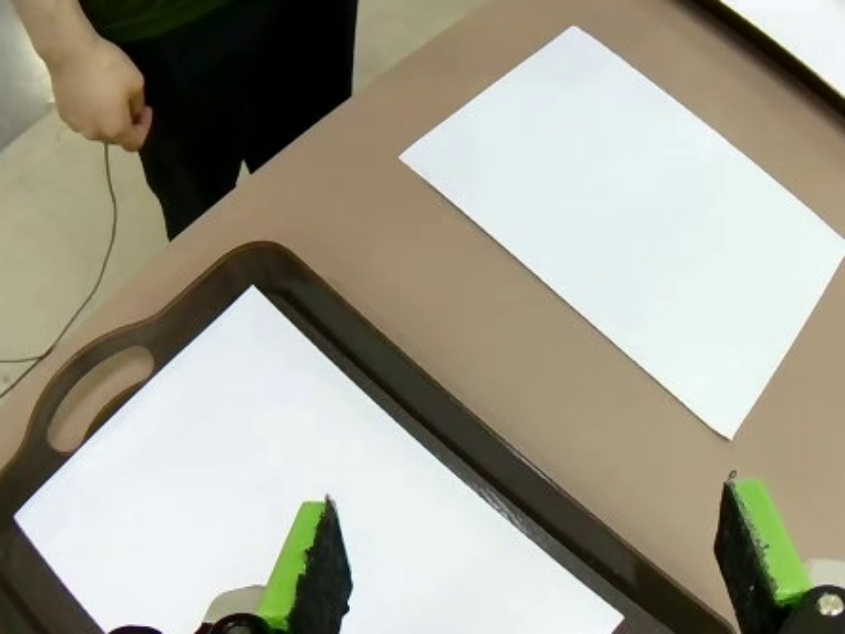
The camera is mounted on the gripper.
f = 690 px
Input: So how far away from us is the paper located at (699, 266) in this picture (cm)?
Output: 47.9
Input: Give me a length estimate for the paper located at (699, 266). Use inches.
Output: 11.6
